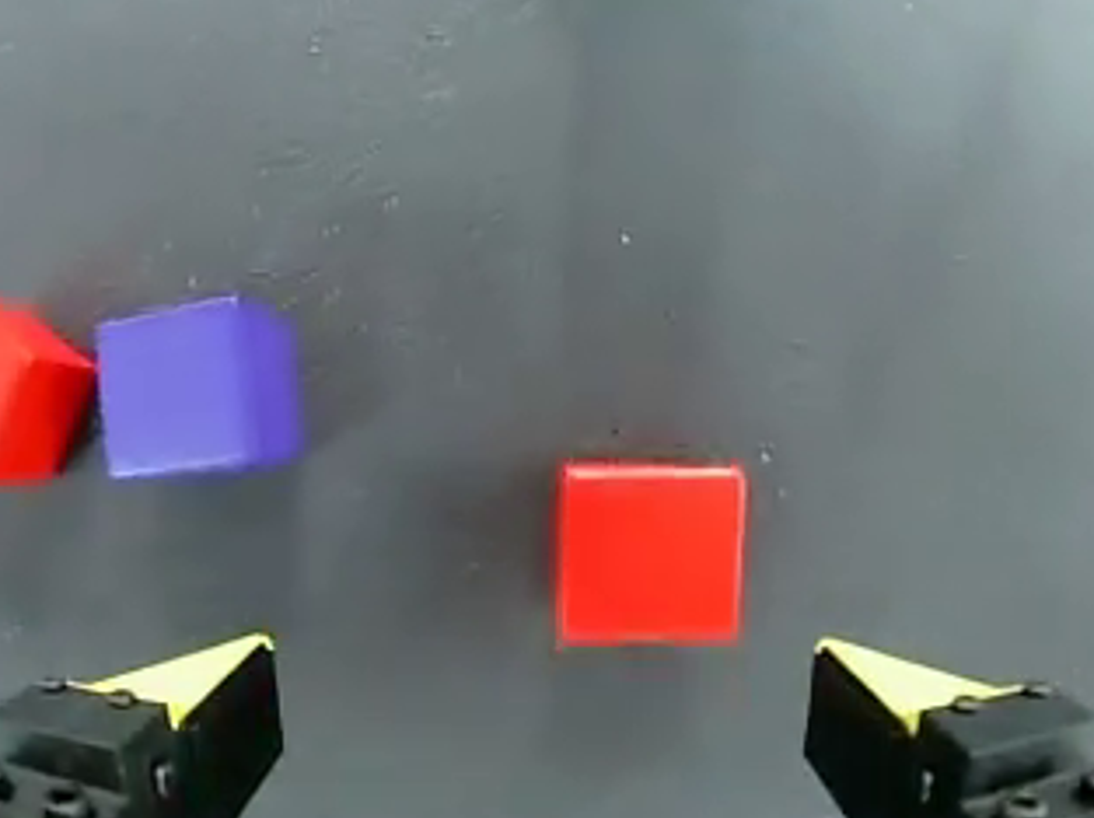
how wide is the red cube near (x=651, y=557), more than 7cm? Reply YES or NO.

NO

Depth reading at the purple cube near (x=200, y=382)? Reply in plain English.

I'd say 11.8cm.

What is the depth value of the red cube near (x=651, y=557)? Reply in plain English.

The red cube near (x=651, y=557) sits about 11.8cm away.

